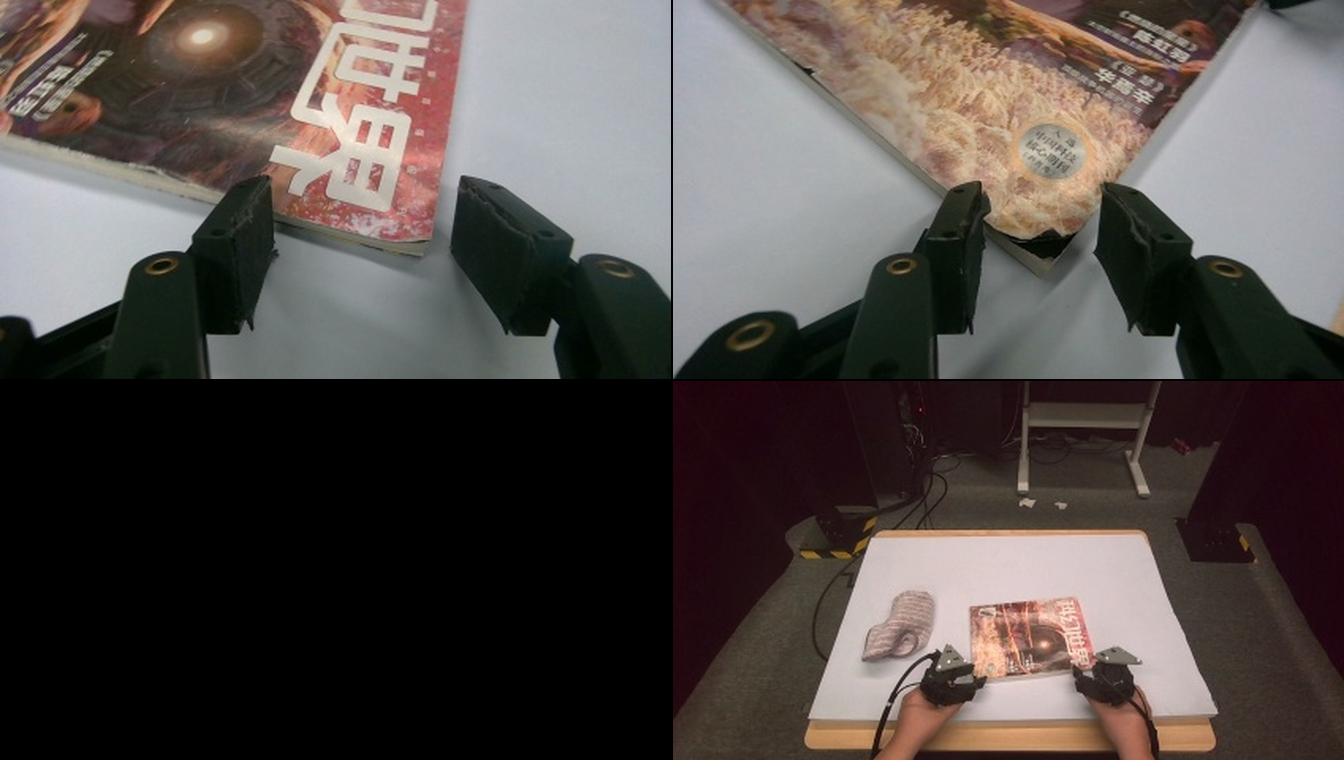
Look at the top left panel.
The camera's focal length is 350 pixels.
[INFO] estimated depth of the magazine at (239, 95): 119 mm
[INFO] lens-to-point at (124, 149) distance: 103 mm
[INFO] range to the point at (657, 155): 123 mm
